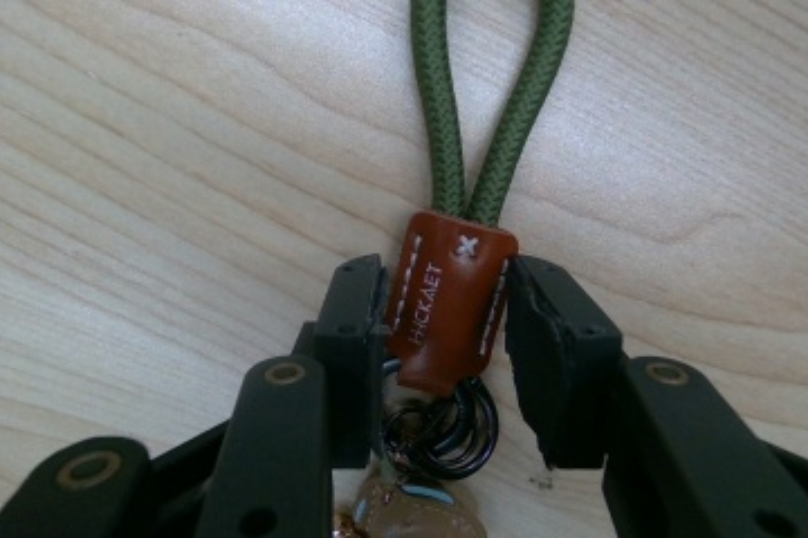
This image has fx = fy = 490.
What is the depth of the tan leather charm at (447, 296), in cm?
8.9
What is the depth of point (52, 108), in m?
0.107
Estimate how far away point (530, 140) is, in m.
0.110
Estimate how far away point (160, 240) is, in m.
0.113
